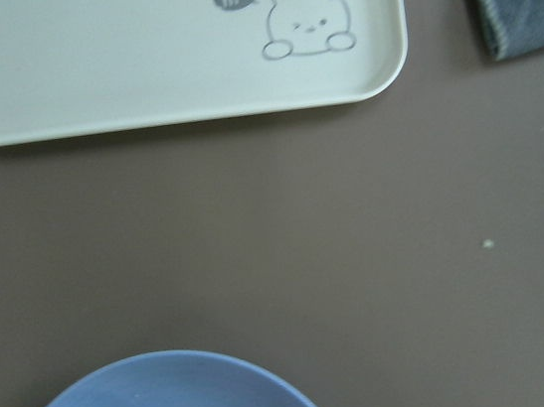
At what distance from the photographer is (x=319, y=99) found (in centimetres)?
28.8

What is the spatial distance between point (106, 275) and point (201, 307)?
6.5 centimetres

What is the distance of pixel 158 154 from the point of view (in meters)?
0.299

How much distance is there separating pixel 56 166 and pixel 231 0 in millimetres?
158

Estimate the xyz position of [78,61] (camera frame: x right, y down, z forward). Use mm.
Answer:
(-127, -94, 300)

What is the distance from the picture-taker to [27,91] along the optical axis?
30.0cm

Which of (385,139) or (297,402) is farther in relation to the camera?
(385,139)

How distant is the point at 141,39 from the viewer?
0.299 m

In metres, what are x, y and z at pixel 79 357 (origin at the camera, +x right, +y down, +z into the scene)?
(-0.124, 0.100, 0.297)

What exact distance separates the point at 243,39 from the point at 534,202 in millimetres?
212

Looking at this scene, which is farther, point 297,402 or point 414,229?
point 414,229

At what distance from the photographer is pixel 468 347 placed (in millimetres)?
289

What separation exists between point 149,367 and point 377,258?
0.153 meters

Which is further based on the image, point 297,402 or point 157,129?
point 157,129

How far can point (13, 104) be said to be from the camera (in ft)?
0.986

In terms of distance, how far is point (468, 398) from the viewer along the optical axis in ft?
0.945

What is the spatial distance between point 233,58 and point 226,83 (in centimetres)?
1.8

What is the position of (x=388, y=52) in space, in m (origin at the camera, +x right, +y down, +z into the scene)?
(0.074, -0.096, 0.290)

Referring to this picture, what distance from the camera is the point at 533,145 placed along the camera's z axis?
0.291 m

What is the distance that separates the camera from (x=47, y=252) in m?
0.300

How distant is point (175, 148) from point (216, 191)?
0.127ft
